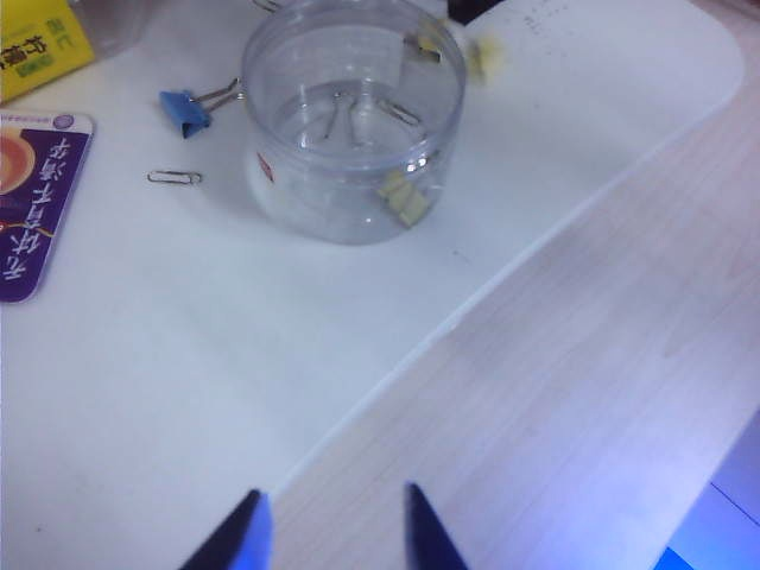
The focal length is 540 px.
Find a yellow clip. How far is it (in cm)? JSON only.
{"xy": [404, 197], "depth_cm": 28.8}
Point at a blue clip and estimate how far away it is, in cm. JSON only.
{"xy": [183, 112], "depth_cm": 29.2}
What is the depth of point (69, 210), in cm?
27.3
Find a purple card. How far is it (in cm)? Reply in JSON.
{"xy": [36, 195], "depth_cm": 27.0}
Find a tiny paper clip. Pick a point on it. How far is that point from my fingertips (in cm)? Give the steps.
Where the fingertips would meet: pixel (337, 502), depth ~ 9.5 cm
Tiny paper clip: pixel (176, 178), depth ~ 28.4 cm
Forward = object depth - fingertip depth = 28.4 - 9.5 = 18.9 cm
Right of the fingertips ~ -10.3 cm
Down from the fingertips ~ -9.5 cm
Straight-line distance = sqrt(forward**2 + right**2 + down**2) = sqrt(18.9**2 + (-10.3)**2 + (-9.5)**2) = 23.5 cm
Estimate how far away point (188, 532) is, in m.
0.218
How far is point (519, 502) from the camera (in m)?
0.285
